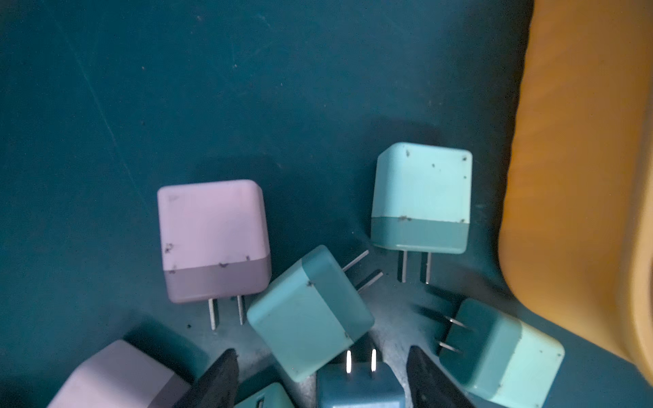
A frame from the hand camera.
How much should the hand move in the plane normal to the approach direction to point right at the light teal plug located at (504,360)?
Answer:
right by 3.5 inches, down by 0.8 inches
